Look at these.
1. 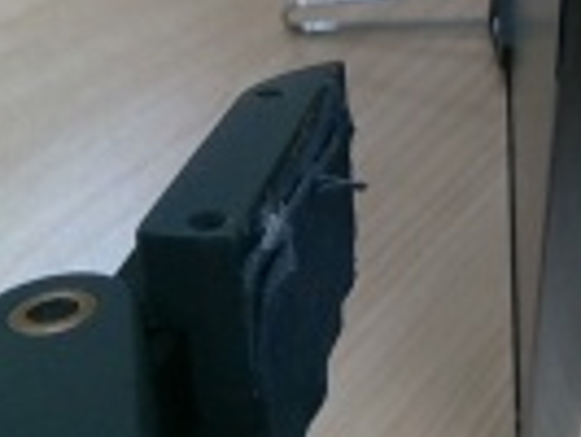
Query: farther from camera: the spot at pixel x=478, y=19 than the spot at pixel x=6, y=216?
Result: yes
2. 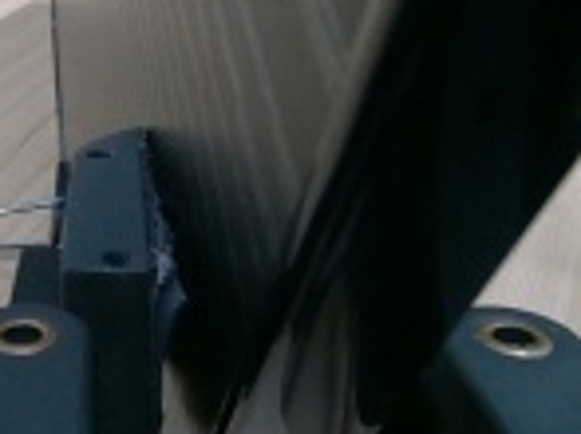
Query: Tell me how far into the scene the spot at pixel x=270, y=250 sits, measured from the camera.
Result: 6.9 cm
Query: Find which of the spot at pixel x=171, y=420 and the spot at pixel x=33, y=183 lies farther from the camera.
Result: the spot at pixel x=33, y=183
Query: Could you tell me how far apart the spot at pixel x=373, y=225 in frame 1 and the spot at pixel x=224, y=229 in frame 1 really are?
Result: 20.9 cm
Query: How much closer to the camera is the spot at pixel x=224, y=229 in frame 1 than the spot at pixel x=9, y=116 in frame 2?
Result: 25.1 cm
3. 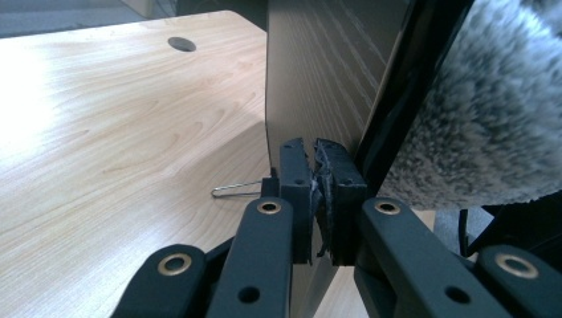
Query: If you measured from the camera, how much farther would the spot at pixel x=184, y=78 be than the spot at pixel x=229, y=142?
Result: 5.9 cm
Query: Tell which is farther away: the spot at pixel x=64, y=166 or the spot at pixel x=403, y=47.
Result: the spot at pixel x=64, y=166
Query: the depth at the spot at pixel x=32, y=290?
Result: 20.6 cm
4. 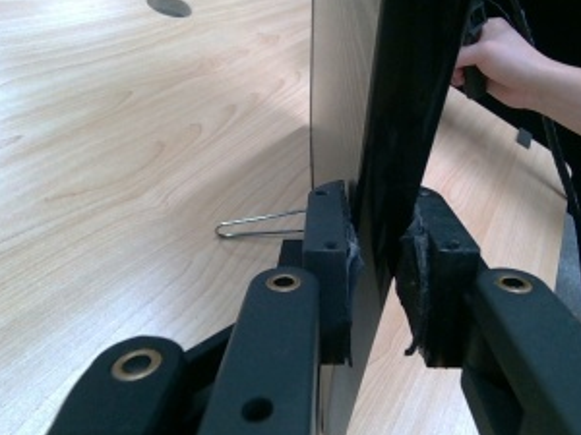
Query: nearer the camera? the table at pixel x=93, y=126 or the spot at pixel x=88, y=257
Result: the spot at pixel x=88, y=257
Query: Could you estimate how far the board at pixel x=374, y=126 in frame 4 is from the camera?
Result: 7.7 cm
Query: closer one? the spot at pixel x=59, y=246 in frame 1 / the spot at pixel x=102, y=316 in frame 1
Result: the spot at pixel x=102, y=316 in frame 1
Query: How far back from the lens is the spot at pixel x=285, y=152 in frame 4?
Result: 38.9 cm
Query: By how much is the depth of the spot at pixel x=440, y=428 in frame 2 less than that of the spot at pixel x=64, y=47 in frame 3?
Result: 31.3 cm
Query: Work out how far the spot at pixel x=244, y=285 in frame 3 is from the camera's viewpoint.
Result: 5.1 cm
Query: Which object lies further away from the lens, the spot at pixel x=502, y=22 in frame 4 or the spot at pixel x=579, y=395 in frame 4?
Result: the spot at pixel x=502, y=22 in frame 4
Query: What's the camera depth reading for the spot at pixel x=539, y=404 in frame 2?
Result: 7.5 cm
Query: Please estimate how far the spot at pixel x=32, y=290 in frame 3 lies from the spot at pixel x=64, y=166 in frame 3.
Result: 11.7 cm
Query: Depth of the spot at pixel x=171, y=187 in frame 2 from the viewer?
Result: 10.5 cm
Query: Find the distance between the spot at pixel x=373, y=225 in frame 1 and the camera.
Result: 28.4 cm
